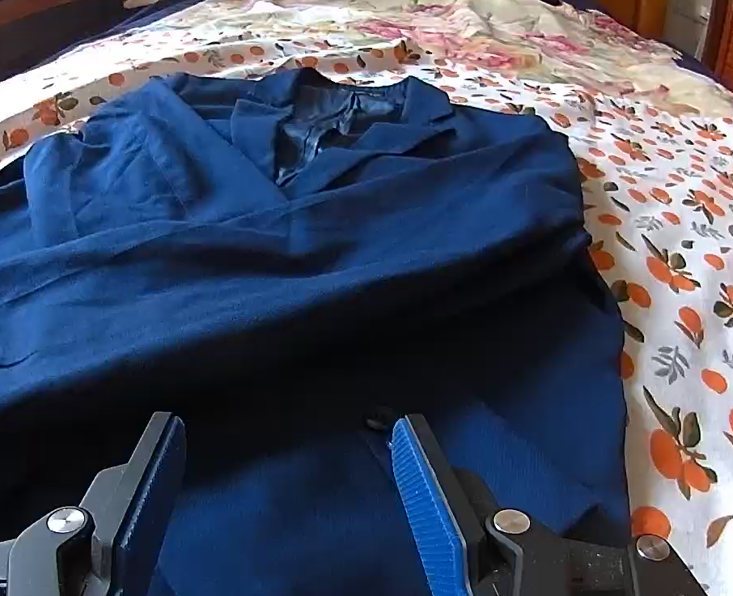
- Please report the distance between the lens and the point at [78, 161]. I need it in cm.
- 33.5 cm.
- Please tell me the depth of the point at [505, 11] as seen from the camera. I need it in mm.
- 1167 mm.
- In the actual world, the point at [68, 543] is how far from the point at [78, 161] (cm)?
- 36.0 cm.
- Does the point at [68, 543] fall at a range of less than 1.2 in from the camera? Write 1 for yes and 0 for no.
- 0
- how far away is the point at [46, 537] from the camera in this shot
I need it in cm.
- 6.0 cm.
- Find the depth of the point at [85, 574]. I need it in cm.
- 5.8 cm.
